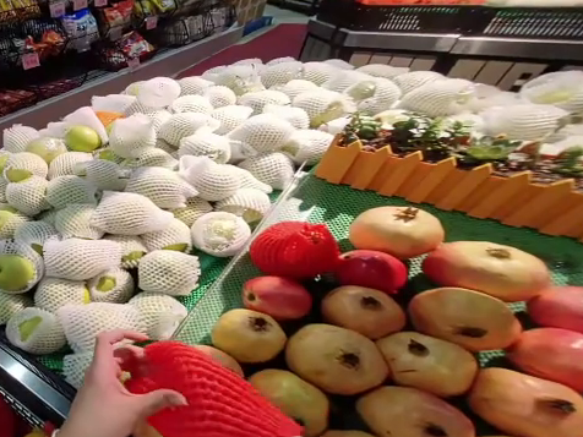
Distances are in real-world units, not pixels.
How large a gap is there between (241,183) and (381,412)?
44.7cm

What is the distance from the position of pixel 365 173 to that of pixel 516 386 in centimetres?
40.0

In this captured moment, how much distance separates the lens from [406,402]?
524 mm

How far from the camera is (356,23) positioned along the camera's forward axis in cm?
271.7

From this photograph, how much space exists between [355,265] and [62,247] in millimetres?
395

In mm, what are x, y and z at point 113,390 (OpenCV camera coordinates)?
(-125, 189, 300)

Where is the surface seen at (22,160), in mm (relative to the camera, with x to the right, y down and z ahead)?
(-446, -150, 611)

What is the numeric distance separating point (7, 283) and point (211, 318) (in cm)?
30.7

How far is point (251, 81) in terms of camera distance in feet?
3.78

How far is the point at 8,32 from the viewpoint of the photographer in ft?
6.80

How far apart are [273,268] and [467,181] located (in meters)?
0.33

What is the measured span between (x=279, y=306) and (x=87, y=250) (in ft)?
0.89

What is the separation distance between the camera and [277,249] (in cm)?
60.7

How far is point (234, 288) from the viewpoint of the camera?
0.66 meters

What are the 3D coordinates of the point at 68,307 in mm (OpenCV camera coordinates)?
(-279, 173, 496)

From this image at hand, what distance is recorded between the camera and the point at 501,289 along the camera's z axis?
0.66 metres

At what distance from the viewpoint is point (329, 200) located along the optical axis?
81.9cm

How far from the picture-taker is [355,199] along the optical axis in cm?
83.4
